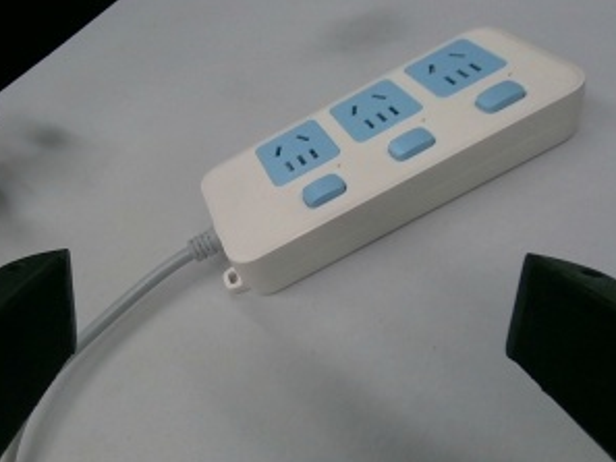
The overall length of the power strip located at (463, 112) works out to 164 millimetres.
